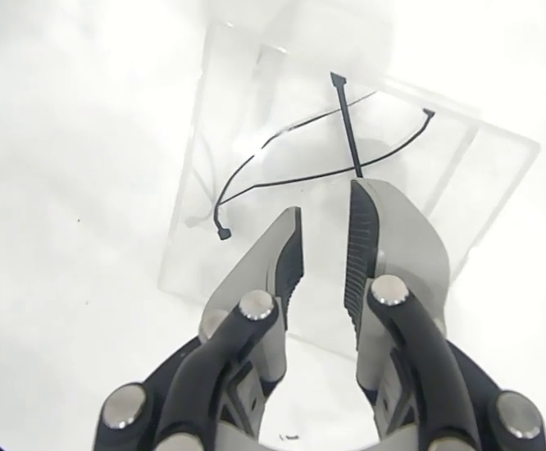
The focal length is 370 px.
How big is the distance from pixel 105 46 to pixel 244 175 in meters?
0.07

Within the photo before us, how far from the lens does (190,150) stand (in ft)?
0.52

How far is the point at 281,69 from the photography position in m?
0.14

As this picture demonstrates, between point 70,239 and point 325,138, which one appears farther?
point 70,239

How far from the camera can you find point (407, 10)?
0.384ft

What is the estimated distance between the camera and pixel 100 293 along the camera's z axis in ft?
0.69

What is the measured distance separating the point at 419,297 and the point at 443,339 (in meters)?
0.01

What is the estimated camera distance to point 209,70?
0.14 m

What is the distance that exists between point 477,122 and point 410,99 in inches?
1.06

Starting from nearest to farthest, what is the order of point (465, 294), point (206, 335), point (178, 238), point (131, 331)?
1. point (206, 335)
2. point (465, 294)
3. point (178, 238)
4. point (131, 331)

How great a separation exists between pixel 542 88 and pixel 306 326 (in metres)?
0.14

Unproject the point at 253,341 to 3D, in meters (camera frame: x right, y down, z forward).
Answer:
(-0.003, 0.025, 0.082)

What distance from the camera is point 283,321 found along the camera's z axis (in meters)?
0.09

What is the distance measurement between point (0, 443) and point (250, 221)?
0.892ft

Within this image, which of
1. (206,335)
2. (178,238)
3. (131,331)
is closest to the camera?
(206,335)

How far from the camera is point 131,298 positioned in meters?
0.21

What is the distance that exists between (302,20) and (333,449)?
0.755 ft

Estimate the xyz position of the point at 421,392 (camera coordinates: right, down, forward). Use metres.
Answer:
(0.028, 0.031, 0.066)

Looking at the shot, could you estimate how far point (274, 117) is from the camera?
145mm

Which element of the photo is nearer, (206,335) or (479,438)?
(479,438)

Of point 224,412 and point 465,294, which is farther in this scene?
point 465,294

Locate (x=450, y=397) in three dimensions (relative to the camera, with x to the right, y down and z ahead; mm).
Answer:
(33, 31, 64)

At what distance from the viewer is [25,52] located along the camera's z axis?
0.16m
